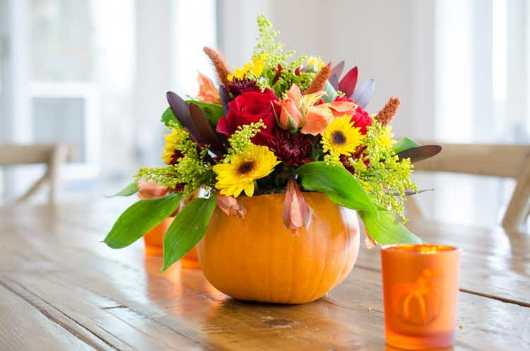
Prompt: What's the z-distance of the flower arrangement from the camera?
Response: 40.4 inches.

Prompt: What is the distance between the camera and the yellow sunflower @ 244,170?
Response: 40.3 inches.

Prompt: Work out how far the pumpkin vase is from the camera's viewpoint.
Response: 41.5 inches.

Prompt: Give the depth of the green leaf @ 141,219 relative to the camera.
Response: 43.0 inches.

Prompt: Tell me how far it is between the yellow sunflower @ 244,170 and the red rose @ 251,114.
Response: 2.1 inches.

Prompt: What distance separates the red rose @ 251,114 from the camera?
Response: 40.7 inches.

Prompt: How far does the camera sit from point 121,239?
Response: 42.7 inches.

